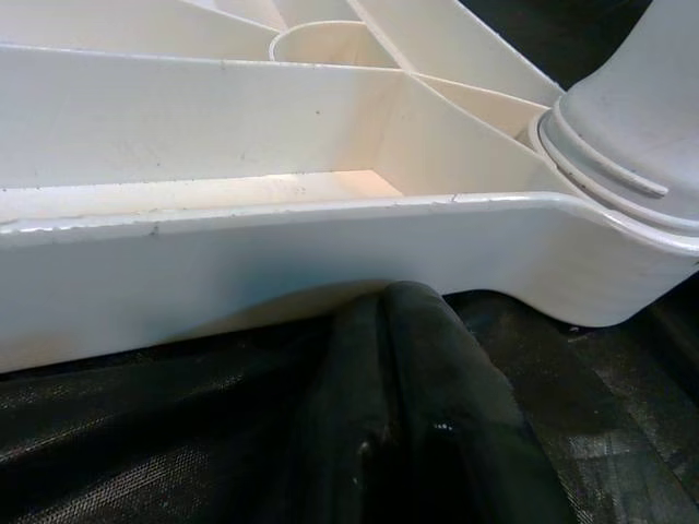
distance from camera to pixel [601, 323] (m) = 0.11
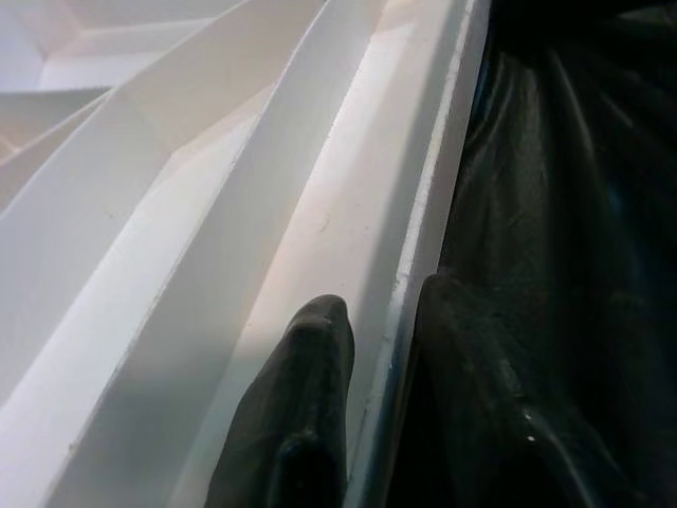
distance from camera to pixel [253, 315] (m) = 0.14
